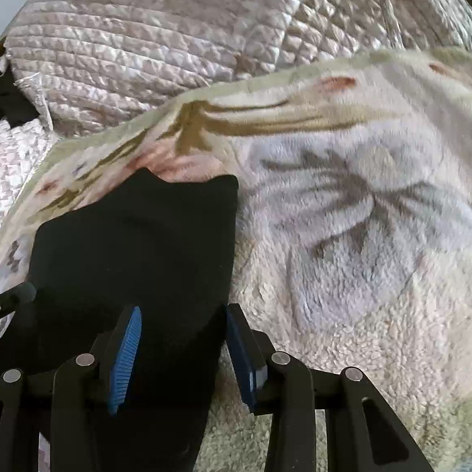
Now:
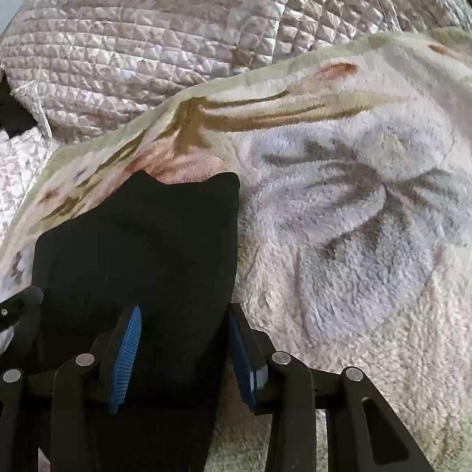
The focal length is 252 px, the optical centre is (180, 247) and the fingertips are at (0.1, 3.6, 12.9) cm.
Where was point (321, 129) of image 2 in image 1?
[318, 139]
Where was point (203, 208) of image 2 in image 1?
[204, 206]
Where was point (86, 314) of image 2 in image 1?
[85, 308]
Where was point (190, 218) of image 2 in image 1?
[192, 215]
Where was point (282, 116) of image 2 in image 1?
[281, 124]
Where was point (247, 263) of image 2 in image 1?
[242, 258]
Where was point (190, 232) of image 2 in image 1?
[192, 227]
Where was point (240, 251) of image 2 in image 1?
[236, 247]
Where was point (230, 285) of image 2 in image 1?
[228, 282]
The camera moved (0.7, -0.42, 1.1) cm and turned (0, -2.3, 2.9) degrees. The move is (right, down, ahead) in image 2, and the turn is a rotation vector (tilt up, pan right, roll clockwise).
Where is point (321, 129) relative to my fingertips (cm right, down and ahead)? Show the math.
In image 1: (318, 139)
Lens distortion: too large to triangulate
Depth by eye ≈ 16.1 cm
Right of the camera ≈ 11.2 cm
Down from the camera ≈ -9.4 cm
Offset = (right, down, depth) − fingertips = (11.2, -9.4, 16.1) − (0.1, 3.6, 12.9) = (11.1, -13.0, 3.2) cm
Is that point where the fingertips would close? no
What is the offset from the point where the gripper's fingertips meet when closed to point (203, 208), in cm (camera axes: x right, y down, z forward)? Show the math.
In image 1: (204, 206)
Lens distortion: small
Corrected for the turn = (204, 206) rotated by (0, 2.3, -2.9) degrees = (212, 204)
Parallax in x = 212 − 203 = 9 px, too small to triangulate
Depth by eye ≈ 14.9 cm
Right of the camera = (x − centre x) × depth ÷ focal length = (203 − 180) × 14.9 ÷ 252 = 1.4 cm
Down from the camera = (y − centre y) × depth ÷ focal length = (208 − 247) × 14.9 ÷ 252 = -2.3 cm
Offset = (right, down, depth) − fingertips = (1.4, -2.3, 14.9) − (0.1, 3.6, 12.9) = (1.3, -5.9, 2.0) cm
Is that point where the fingertips would close? no
